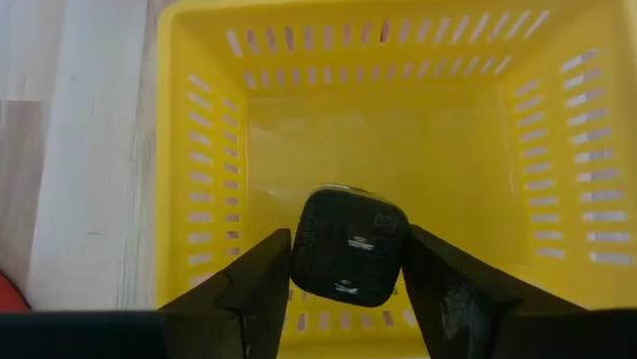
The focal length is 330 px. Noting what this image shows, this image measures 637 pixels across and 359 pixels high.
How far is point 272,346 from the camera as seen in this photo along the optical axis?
81 mm

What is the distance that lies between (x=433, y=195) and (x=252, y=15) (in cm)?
10.6

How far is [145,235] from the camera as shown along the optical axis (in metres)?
0.155

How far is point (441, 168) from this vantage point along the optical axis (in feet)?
0.506

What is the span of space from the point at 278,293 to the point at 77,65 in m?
0.166

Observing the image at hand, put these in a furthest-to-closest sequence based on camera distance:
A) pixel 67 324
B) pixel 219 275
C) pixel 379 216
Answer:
1. pixel 379 216
2. pixel 219 275
3. pixel 67 324

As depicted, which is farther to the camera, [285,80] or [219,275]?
[285,80]

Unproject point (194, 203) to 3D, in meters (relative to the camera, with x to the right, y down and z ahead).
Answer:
(-0.042, 0.008, 0.111)

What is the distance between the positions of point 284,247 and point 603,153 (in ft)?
0.380

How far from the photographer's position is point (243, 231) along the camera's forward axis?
149 millimetres

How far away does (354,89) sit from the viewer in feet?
0.514

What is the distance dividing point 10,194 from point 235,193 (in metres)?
0.115

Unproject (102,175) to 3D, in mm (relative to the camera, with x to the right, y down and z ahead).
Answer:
(-105, -2, 160)

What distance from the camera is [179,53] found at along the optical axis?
0.355ft

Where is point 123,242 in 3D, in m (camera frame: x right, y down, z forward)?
(-0.092, 0.030, 0.155)

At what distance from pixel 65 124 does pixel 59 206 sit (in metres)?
0.041

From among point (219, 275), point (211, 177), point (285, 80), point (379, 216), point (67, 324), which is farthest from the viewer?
point (285, 80)

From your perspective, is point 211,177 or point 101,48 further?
point 101,48

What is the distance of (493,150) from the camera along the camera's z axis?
15.5 centimetres

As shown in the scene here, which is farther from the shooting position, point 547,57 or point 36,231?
point 36,231

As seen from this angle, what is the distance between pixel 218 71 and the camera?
13.2 centimetres

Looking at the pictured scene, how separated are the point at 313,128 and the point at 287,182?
0.028m

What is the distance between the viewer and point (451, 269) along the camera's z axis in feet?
0.242
